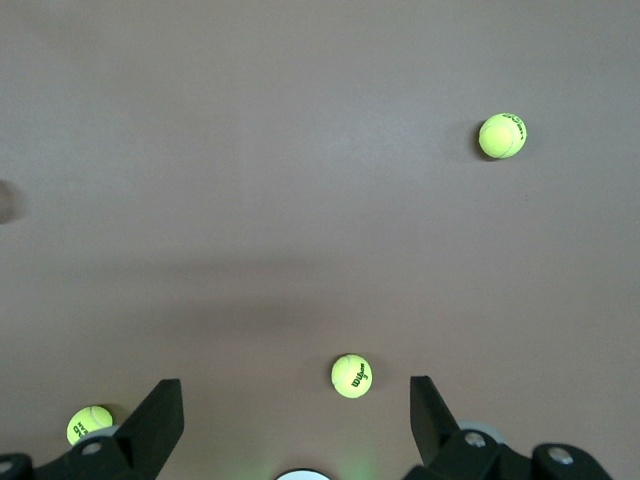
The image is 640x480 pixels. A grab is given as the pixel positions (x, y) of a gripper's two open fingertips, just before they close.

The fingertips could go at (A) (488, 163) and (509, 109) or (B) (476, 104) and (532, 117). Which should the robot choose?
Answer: A

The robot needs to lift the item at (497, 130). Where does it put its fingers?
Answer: [[493, 109], [505, 164]]

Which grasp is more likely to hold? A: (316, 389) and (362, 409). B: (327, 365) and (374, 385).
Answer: B

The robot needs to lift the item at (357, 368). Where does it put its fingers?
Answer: [[326, 376], [376, 370]]

